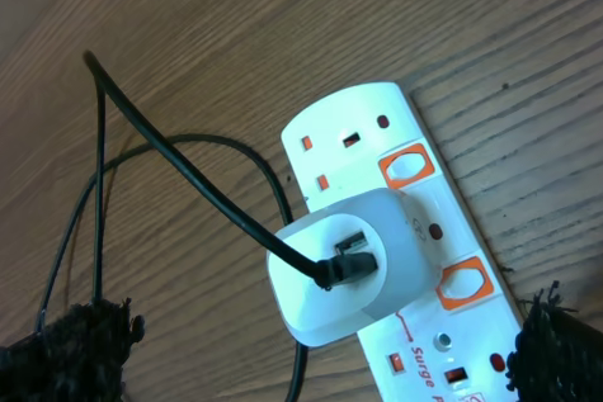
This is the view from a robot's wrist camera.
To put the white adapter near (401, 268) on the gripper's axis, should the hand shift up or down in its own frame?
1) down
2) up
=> 1)
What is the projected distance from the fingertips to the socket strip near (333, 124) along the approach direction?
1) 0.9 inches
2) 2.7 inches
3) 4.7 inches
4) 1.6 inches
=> 3)
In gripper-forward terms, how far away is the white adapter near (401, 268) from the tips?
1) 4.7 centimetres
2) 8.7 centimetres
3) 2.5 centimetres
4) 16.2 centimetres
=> 1)
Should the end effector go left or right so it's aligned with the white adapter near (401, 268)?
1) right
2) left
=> 1)
